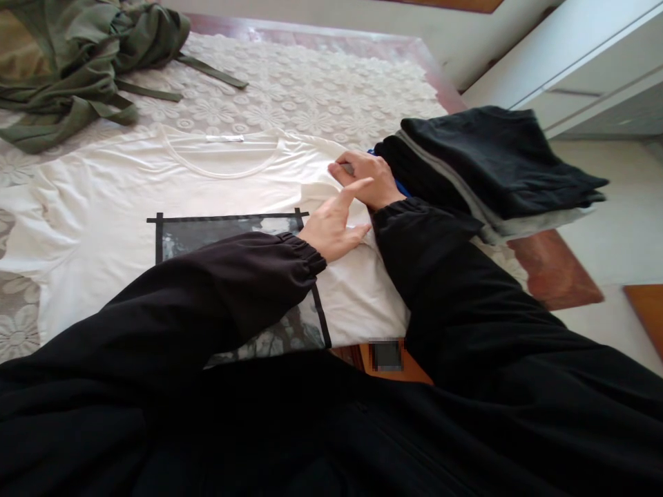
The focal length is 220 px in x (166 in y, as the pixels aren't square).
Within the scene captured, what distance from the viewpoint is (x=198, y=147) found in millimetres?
319

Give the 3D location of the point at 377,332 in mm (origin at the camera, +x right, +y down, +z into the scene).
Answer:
(58, 154, 327)

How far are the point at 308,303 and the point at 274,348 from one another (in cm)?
8.7

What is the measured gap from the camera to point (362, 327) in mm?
321

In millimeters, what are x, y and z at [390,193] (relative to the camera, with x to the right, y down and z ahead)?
(86, -115, 380)

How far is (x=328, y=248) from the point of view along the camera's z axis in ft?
0.87

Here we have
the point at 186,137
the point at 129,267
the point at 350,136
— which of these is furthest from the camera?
the point at 350,136

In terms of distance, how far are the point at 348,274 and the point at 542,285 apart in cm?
37.3

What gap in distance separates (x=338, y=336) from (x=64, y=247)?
1.286 feet

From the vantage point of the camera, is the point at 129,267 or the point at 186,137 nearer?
the point at 129,267

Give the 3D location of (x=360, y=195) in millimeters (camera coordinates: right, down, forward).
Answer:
(42, -111, 366)

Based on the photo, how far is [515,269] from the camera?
0.48m

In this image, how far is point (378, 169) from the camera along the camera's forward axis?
0.36 metres

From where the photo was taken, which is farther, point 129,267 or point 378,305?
point 378,305

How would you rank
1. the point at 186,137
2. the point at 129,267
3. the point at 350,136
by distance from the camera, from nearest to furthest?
the point at 129,267 → the point at 186,137 → the point at 350,136

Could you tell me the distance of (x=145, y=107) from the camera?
310mm

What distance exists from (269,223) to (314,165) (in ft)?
0.57

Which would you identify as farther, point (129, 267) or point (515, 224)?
point (515, 224)

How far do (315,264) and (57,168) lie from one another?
40.7cm

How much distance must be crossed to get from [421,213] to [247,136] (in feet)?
1.10

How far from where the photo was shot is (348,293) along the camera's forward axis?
328mm

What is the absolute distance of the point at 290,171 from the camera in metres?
0.37

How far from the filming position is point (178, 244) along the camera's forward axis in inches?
10.04
